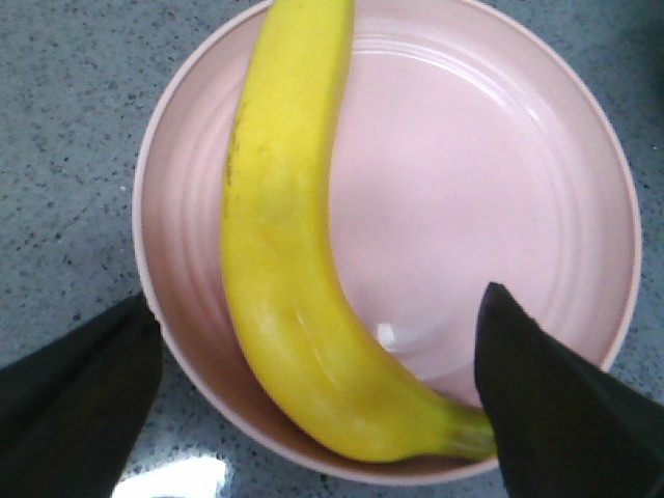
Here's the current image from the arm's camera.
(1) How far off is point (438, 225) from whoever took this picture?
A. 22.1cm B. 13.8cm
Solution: A
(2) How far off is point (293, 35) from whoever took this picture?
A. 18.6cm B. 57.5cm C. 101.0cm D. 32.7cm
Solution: A
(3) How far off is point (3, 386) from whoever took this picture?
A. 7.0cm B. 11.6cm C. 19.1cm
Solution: A
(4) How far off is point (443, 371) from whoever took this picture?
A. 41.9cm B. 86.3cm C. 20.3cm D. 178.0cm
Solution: C
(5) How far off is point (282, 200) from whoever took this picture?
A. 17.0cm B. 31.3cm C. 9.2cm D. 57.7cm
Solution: A
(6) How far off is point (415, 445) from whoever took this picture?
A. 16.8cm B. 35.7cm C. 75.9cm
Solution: A
